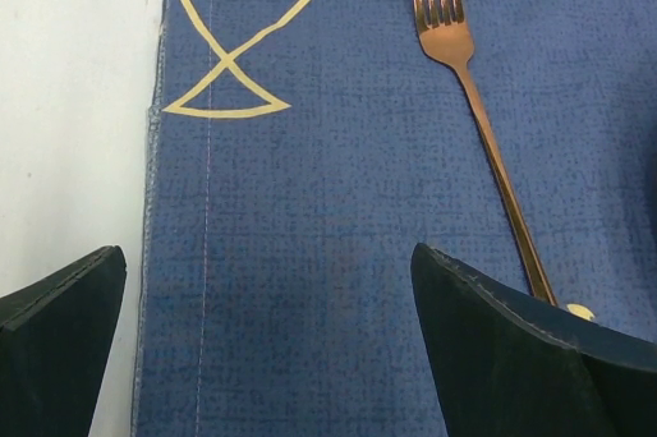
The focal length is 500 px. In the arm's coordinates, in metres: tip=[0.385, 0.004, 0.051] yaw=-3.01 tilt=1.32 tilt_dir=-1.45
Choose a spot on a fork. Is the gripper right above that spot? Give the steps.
Fork: at (444, 33)
Going straight down, the gripper lands at: (263, 287)
Offset right in the image: about 0.080 m
Offset up in the image: about 0.112 m
Image right, in the arm's axes = (cos(yaw), sin(yaw)) = (cos(-3.01), sin(-3.01)) = (-0.991, -0.131)
Image up, in the arm's axes = (-sin(yaw), cos(yaw)) = (0.131, -0.991)
Move = offset right * image right + offset up * image up = 0.080 * (-0.991, -0.131) + 0.112 * (0.131, -0.991) = (-0.065, -0.121) m
Target = tip + move = (0.385, 0.004) + (-0.065, -0.121) = (0.320, -0.117) m
Length of the move = sqrt((-0.065)^2 + (-0.121)^2) = 0.137 m
Lined up (within 0.02 m)? 0.137 >= 0.02, so no
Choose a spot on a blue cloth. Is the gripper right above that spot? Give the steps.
Blue cloth: at (285, 380)
Going straight down, the gripper lands at: (263, 287)
Offset right in the image: about 0.008 m
Offset up in the image: about -0.031 m
Image right, in the arm's axes = (cos(yaw), sin(yaw)) = (cos(-3.01), sin(-3.01)) = (-0.991, -0.131)
Image up, in the arm's axes = (-sin(yaw), cos(yaw)) = (0.131, -0.991)
Move = offset right * image right + offset up * image up = 0.008 * (-0.991, -0.131) + (-0.031) * (0.131, -0.991) = (-0.012, 0.030) m
Target = tip + move = (0.385, 0.004) + (-0.012, 0.030) = (0.373, 0.034) m
Length of the move = sqrt((-0.012)^2 + 0.030^2) = 0.032 m
Lined up (within 0.02 m)? 0.032 >= 0.02, so no
